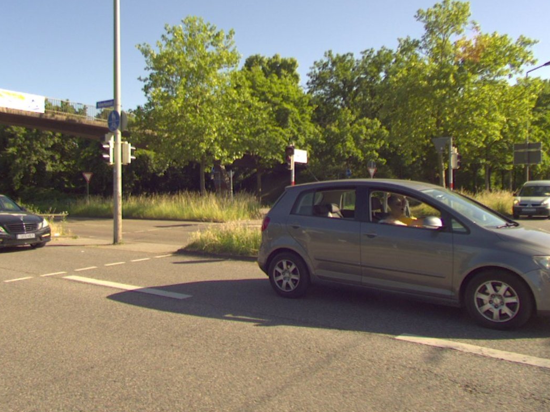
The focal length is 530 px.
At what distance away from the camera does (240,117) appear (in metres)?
28.3

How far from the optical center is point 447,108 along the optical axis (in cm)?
2764

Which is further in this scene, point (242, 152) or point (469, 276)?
point (242, 152)

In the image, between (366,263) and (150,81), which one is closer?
(366,263)

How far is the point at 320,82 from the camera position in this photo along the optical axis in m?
48.5

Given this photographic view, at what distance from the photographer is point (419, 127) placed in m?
30.0

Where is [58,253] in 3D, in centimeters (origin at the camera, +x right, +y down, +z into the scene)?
(-530, 115, 1248)

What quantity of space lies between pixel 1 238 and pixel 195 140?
1921 centimetres

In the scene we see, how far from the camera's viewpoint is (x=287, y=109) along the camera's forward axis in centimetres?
4010

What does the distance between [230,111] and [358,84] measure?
25667mm

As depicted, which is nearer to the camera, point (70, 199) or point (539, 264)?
point (539, 264)

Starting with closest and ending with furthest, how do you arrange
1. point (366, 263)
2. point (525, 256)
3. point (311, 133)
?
point (525, 256) → point (366, 263) → point (311, 133)

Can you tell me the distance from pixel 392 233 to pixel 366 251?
1.27 feet

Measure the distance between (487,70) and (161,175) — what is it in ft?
97.2

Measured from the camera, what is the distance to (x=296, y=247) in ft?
23.0

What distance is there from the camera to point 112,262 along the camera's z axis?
10.8m

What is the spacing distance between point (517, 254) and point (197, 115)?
24956 mm

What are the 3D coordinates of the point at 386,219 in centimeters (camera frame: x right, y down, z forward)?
(152, 18, 745)

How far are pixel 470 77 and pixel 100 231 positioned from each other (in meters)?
19.4

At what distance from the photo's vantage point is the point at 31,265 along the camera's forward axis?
10426 millimetres

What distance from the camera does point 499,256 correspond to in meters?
5.79

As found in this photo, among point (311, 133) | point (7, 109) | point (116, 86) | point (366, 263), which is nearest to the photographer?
point (366, 263)

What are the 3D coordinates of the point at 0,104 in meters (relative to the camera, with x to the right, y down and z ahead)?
(-14.58, -5.26, 26.56)
